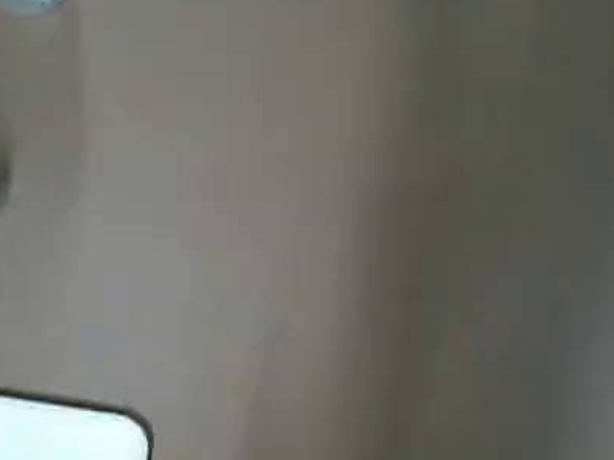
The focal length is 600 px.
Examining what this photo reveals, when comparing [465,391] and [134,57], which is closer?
[134,57]

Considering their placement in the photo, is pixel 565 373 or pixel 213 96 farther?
pixel 565 373

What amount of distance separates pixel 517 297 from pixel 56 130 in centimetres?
47.1

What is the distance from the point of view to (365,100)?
0.571m

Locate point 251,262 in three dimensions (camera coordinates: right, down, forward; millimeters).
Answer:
(-54, 32, 576)

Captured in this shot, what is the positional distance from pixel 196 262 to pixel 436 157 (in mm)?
247

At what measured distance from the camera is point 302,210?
57.5 centimetres

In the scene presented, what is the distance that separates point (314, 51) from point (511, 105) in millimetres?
188

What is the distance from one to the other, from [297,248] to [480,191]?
0.180 meters

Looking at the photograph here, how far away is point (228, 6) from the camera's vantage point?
558 millimetres

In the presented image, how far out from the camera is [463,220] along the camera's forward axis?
0.584 m

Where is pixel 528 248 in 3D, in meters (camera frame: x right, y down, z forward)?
(0.209, 0.019, 0.589)

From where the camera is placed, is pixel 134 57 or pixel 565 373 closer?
pixel 134 57

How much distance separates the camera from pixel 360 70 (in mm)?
569

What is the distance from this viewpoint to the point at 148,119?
0.561m

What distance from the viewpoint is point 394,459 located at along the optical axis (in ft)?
1.961

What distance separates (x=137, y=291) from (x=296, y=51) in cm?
27.2

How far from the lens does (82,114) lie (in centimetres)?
55.8

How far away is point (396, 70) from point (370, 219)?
0.138m

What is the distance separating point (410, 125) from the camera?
1.885ft

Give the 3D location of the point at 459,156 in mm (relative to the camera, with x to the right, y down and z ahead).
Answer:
(140, -68, 579)
